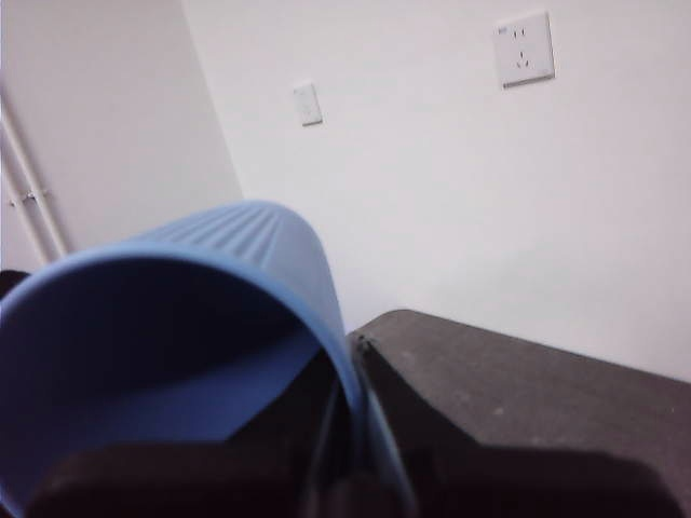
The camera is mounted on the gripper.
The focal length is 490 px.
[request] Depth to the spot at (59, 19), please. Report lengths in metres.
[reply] 1.16 m
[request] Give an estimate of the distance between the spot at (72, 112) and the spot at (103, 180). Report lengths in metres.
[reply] 0.18 m
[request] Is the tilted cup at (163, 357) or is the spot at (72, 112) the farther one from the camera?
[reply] the spot at (72, 112)
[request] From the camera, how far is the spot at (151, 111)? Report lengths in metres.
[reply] 1.31 m
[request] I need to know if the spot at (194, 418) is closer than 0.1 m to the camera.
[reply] no
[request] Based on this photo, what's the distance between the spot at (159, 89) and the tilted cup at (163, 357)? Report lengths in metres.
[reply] 1.33 m
